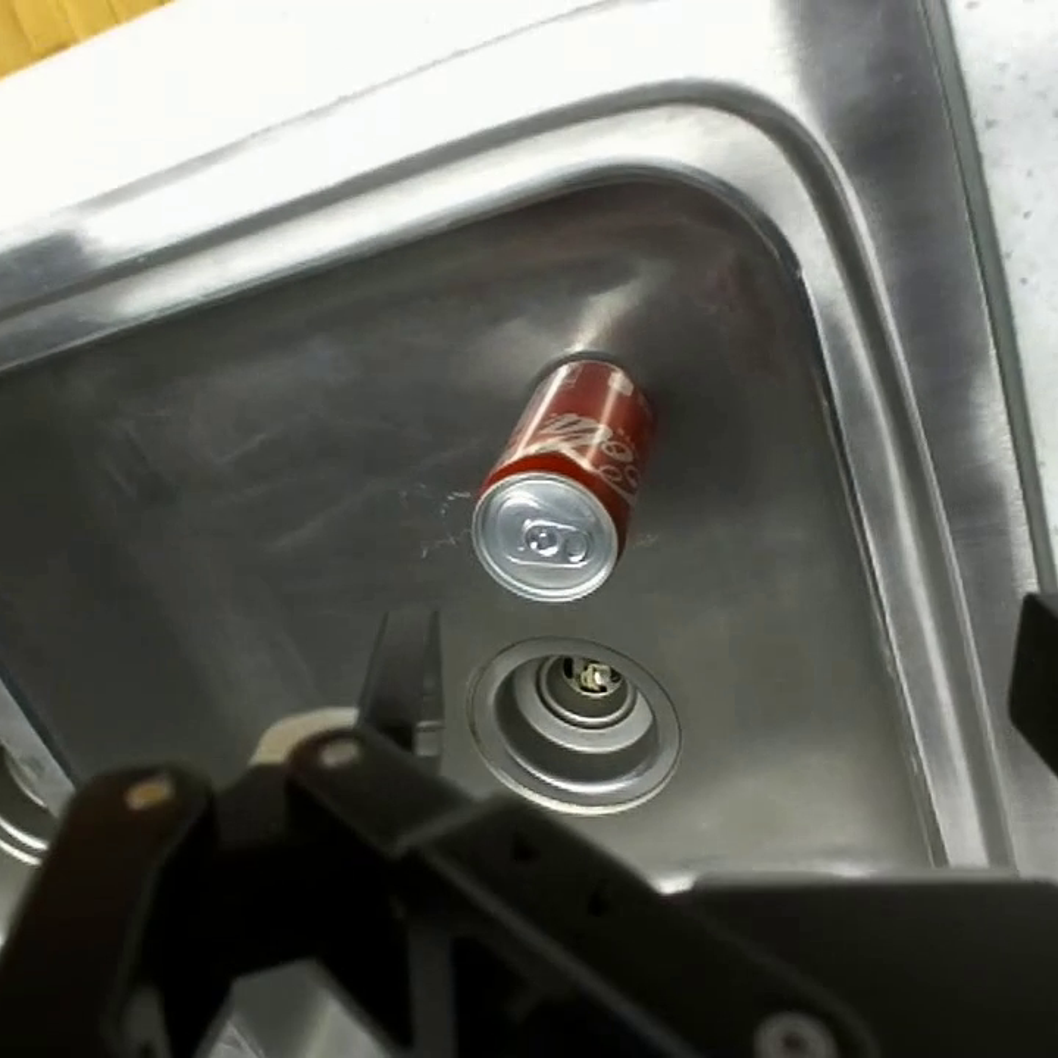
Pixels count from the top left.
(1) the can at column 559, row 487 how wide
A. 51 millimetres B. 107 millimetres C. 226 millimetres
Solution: A.
